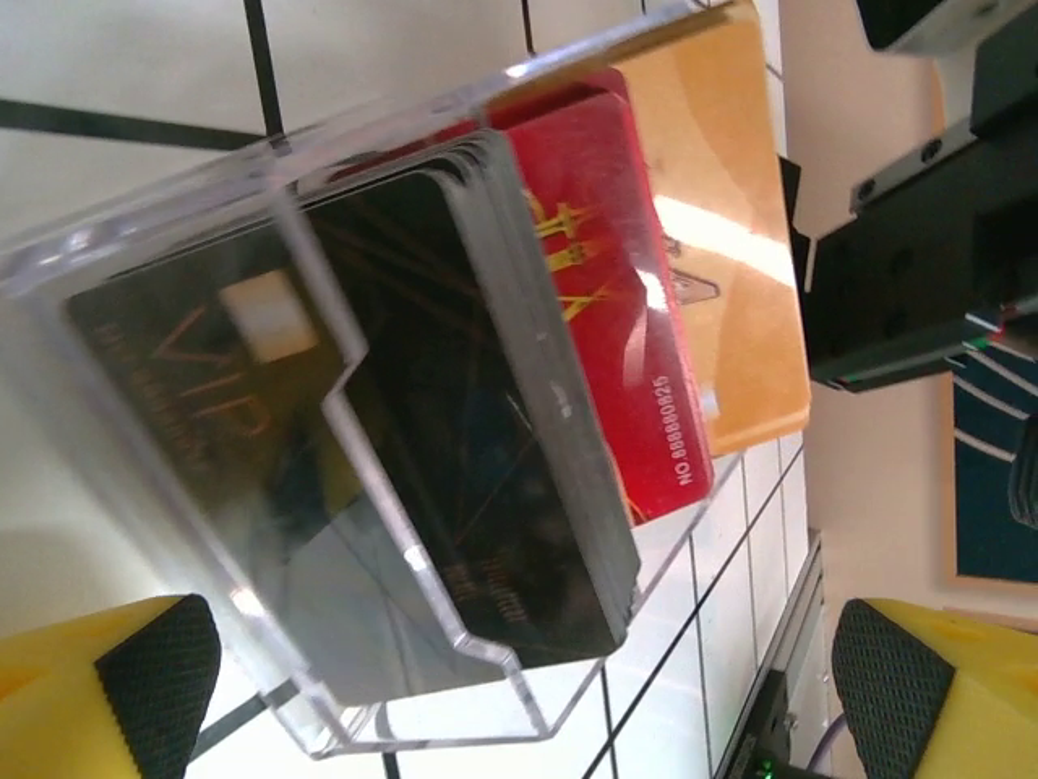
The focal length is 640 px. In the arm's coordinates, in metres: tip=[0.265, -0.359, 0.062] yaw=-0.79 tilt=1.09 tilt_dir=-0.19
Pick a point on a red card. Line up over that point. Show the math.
Red card: pixel (578, 153)
Spot straight below the gripper: (525, 627)
Offset right in the image ≈ 0.011 m
Offset up in the image ≈ 0.075 m
Image right, in the arm's axes = (cos(yaw), sin(yaw)) = (cos(-0.79), sin(-0.79)) = (0.704, -0.710)
Image up, in the arm's axes = (-sin(yaw), cos(yaw)) = (0.710, 0.704)
Move = offset right * image right + offset up * image up = 0.011 * (0.704, -0.710) + 0.075 * (0.710, 0.704) = (0.061, 0.045) m
Goal = tip + move = (0.265, -0.359) + (0.061, 0.045) = (0.326, -0.314) m
Distance to move = sqrt(0.061^2 + 0.045^2) = 0.076 m
Lined up before moving (within 0.02 m)? 0.076 >= 0.02, so no
